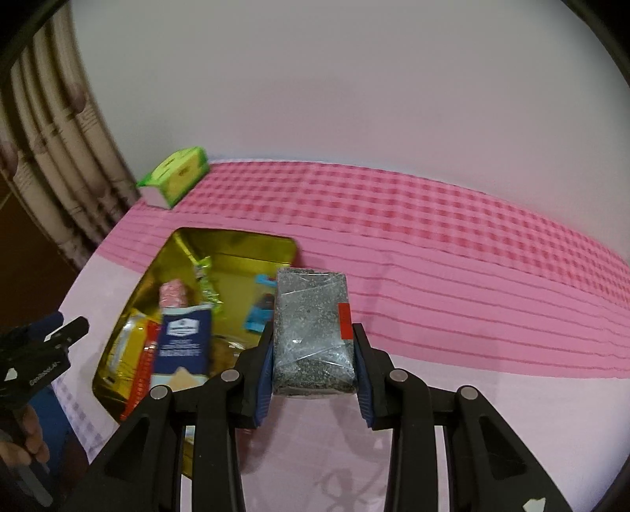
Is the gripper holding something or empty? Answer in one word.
Holding
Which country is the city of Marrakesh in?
Morocco
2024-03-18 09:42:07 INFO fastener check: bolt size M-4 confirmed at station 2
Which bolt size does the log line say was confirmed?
The log line says bolt size M-4 was confirmed.
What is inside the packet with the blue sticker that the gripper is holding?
The sticker is red; the contents look grey and speckled.
Next: depth of pixel [265, 186] minus depth of pixel [384, 261]. Answer in millimetres. A rough figure will do. Tell me briefly.
Pixel [265, 186] is farther by 125 millimeters.
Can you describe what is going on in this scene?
A black gripper is holding a clear-wrapped packet of something grey and speckled above a table. Below it, a gold tray of colourful packets sits on a pink and white tablecloth with a checked band. A green and yellow box lies near the far edge, and a patterned curtain hangs to the left.
